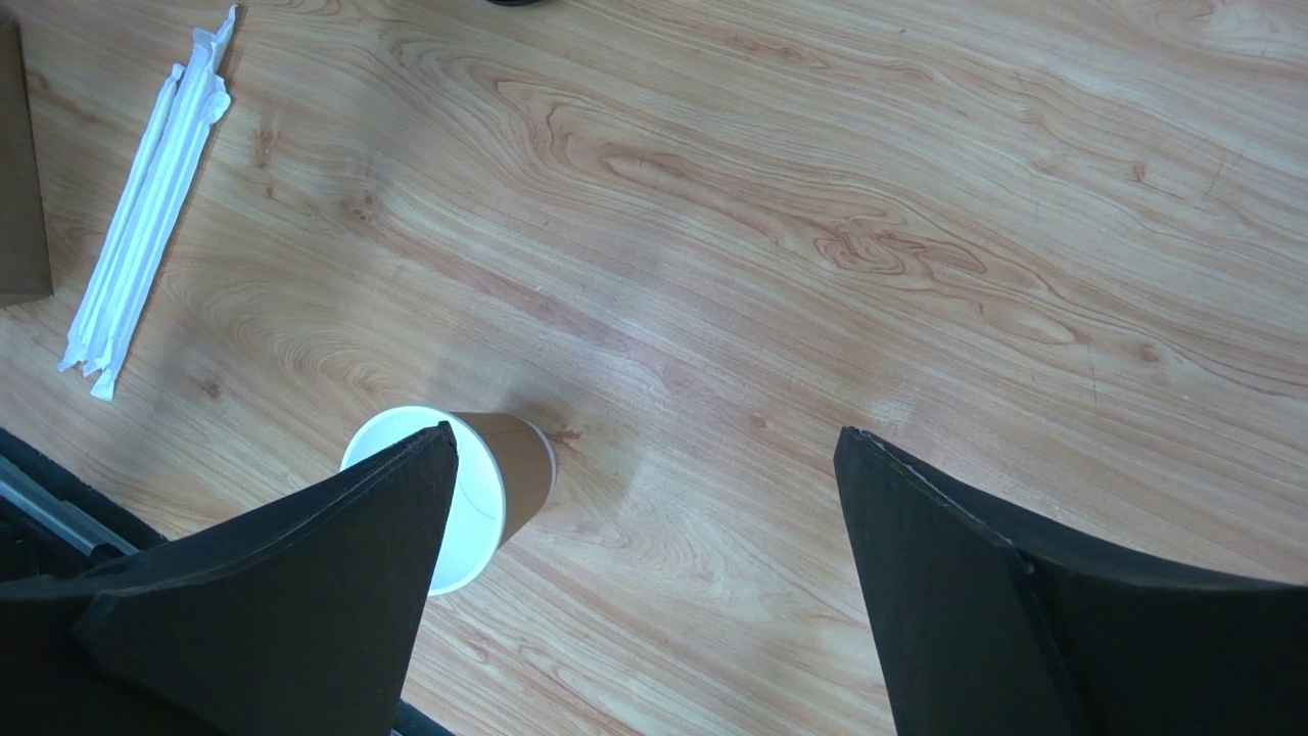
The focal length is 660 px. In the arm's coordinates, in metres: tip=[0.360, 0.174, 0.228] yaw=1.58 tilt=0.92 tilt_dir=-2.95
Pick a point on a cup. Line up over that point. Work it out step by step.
Cup: at (506, 476)
Going straight down, the gripper lands at: (745, 403)
Gap right in the image ~ -0.098 m
Gap up in the image ~ -0.030 m
Image right, in the arm's axes = (cos(yaw), sin(yaw)) = (cos(1.58), sin(1.58)) = (-0.009, 1.000)
Image up, in the arm's axes = (-sin(yaw), cos(yaw)) = (-1.000, -0.009)
Move = gap right * image right + gap up * image up = -0.098 * (-0.009, 1.000) + (-0.030) * (-1.000, -0.009) = (0.031, -0.098) m
New position = tip + move = (0.360, 0.174) + (0.031, -0.098) = (0.391, 0.076) m
Length of the move = sqrt(0.031**2 + (-0.098)**2) = 0.103 m
Lined up already (within 0.02 m)? 0.103 >= 0.02, so no
